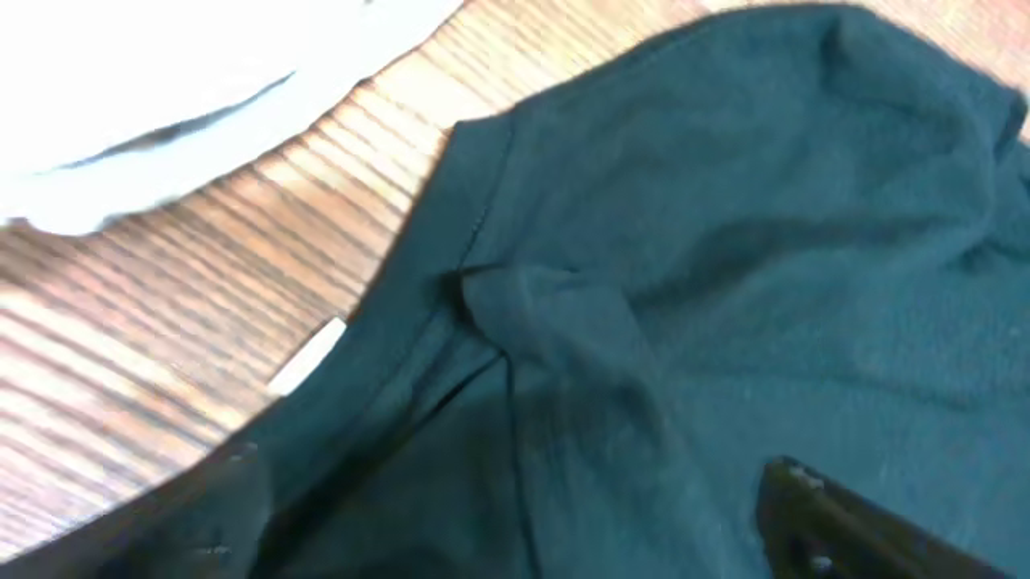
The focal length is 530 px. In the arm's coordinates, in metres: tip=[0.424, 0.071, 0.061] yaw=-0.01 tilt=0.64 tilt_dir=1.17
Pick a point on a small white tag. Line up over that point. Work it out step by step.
Small white tag: at (306, 357)
Going straight down, the gripper lands at: (452, 427)
Error right in the picture ≈ -0.043 m
Error up in the picture ≈ 0.021 m
Picture right, in the arm's axes = (cos(yaw), sin(yaw)) = (cos(-0.01), sin(-0.01)) = (1.000, -0.010)
Picture up, in the arm's axes = (-sin(yaw), cos(yaw)) = (0.010, 1.000)
Move = error right × picture right + error up × picture up = -0.043 × (1.000, -0.010) + 0.021 × (0.010, 1.000) = (-0.043, 0.021) m
New position = tip + move = (0.424, 0.071) + (-0.043, 0.021) = (0.381, 0.092) m
Distance to move = √((-0.043)² + 0.021²) = 0.048 m
Lined up before moving (within 0.02 m)? 0.048 ≥ 0.02, so no
